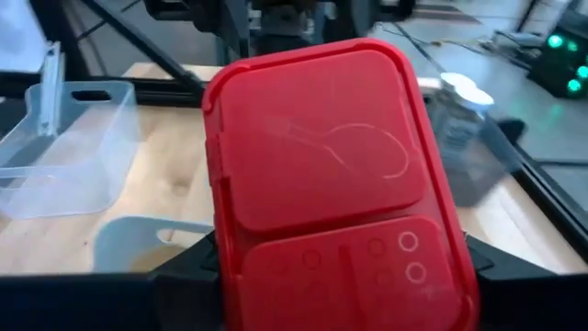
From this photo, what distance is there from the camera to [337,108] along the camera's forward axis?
0.069m

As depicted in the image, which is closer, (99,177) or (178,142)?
(99,177)

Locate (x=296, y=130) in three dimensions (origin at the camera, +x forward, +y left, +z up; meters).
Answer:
(0.069, -0.001, 0.008)

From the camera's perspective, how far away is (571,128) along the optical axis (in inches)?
92.52

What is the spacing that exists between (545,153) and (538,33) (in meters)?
2.692

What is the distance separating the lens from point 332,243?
0.209 feet

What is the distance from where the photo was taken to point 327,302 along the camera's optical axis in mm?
62

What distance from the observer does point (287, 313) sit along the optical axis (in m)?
0.062

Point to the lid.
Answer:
(220, 248)

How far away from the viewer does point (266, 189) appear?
6.7 cm

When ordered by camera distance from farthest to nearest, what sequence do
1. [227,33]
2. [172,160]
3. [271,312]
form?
[172,160] → [227,33] → [271,312]

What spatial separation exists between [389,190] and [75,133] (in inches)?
22.11

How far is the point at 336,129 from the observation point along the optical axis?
6.9 cm

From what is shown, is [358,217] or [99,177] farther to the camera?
[99,177]

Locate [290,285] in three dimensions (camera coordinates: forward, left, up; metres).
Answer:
(0.063, 0.001, -0.025)

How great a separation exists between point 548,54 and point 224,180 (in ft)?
12.905

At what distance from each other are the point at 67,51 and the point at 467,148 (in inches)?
25.44

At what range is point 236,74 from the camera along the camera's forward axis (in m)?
0.073
